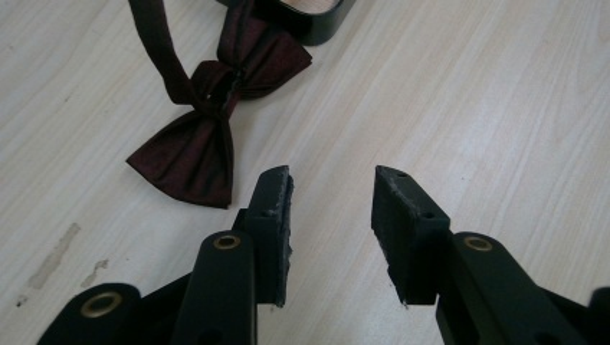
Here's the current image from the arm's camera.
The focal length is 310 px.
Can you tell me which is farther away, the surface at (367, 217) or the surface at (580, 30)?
surface at (580, 30)
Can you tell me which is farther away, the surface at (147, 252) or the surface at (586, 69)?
surface at (586, 69)
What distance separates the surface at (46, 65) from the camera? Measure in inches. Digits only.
7.7
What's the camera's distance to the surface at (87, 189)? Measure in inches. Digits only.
7.1
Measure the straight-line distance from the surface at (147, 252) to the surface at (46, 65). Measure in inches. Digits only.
5.3
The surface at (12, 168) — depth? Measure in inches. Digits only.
7.1
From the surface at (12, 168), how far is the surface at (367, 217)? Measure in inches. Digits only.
8.2
